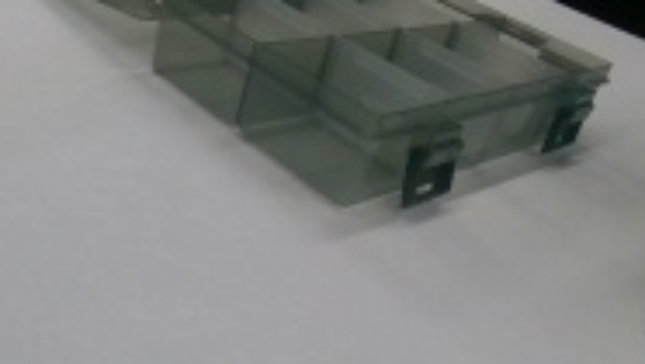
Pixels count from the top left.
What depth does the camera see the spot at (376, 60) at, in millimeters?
I'd say 319 mm.
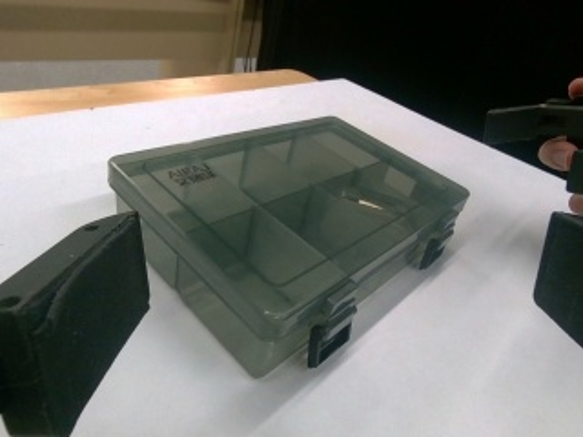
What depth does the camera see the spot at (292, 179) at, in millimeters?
I'd say 241 mm.
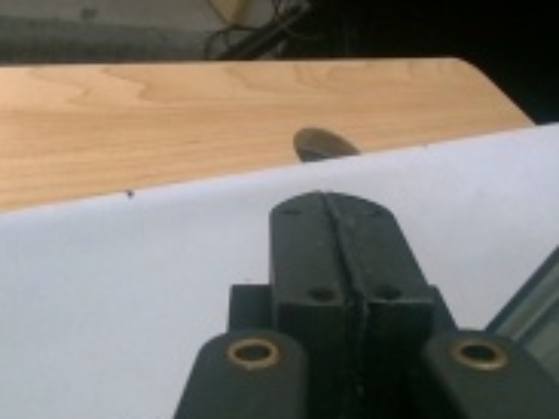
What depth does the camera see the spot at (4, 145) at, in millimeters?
I'd say 270 mm.
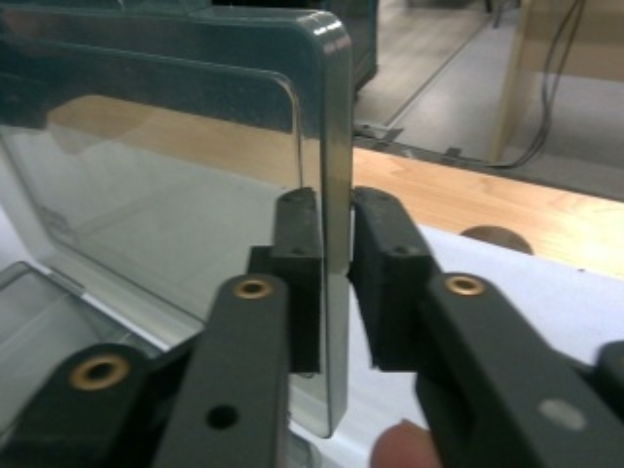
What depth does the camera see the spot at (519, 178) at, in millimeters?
I'd say 1421 mm.
